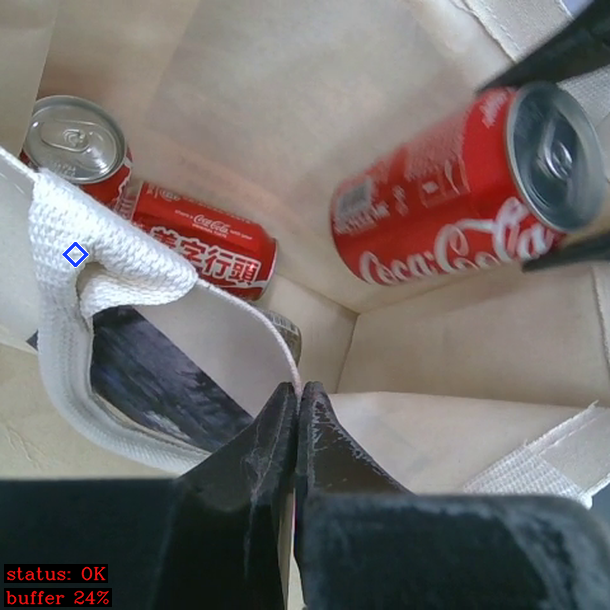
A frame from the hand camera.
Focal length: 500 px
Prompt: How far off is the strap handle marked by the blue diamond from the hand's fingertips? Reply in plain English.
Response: Straight-line range from the fingertips to the strap handle marked by the blue diamond: 7.2 centimeters.

